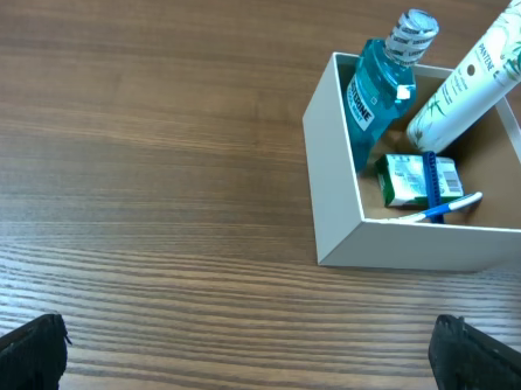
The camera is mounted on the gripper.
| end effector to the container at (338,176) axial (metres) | 0.232 |
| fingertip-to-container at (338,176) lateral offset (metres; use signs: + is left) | -0.075 |
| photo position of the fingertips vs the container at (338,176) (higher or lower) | lower |
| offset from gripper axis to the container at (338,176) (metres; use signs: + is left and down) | [-0.075, 0.055] |
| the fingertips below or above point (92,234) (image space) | below |
